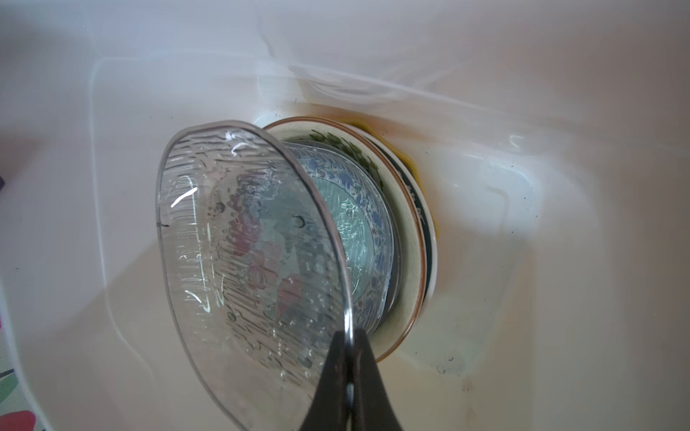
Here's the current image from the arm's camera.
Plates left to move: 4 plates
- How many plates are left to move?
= There are 4 plates left to move.
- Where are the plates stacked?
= In a white bin
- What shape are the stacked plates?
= Round
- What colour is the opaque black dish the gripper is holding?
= Clear
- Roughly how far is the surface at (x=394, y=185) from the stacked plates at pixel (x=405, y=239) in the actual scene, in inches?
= 1.2
